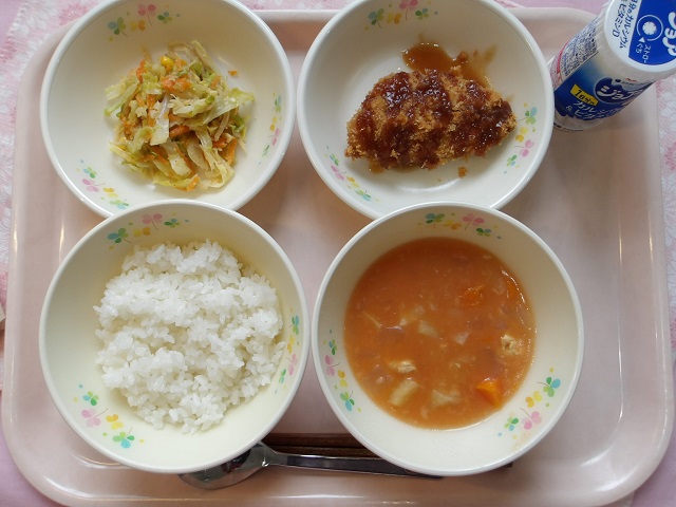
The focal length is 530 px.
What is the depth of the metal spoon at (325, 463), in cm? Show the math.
Opposite edges: (199, 488), (435, 476)
Physical span across the line of sight ≈ 13.8 cm
Span in the image = √((435 - 199)² + (488 - 476)²) = 236 px
Depth = focal length × physical span / span in the image = 530 × 13.8 / 236 = 31.0 cm
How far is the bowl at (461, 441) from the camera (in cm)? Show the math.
Opposite edges: (448, 203), (448, 476)
Physical span across the line of sight ≈ 15.3 cm
Span in the image = 476 - 203 = 273 px
Depth = focal length × physical span / span in the image = 530 × 15.3 / 273 = 29.7 cm
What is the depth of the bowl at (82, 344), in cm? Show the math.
Opposite edges: (174, 200), (174, 474)
Physical span across the line of sight ≈ 15.4 cm
Span in the image = 474 - 200 = 274 px
Depth = focal length × physical span / span in the image = 530 × 15.4 / 274 = 29.8 cm
